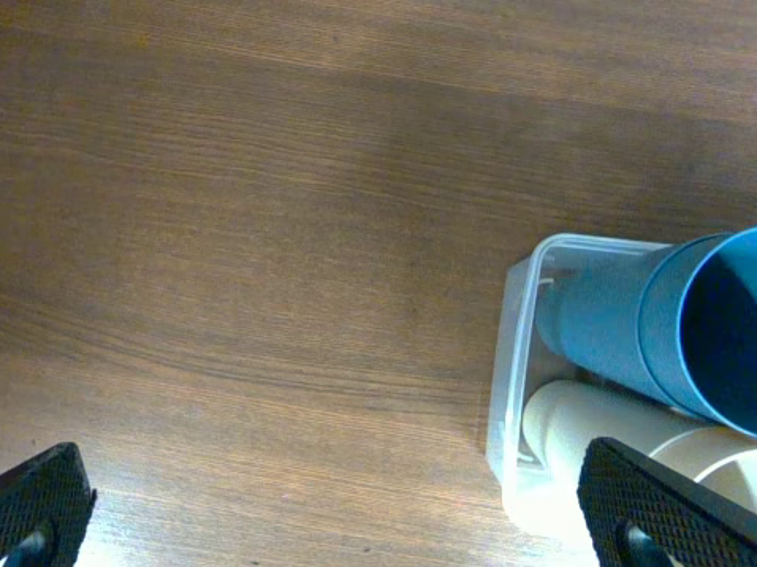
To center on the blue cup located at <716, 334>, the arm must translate right.
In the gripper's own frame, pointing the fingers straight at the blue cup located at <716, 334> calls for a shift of 0.204 m right and 0.073 m down.
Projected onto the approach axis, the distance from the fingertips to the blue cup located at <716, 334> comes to 0.166 m.
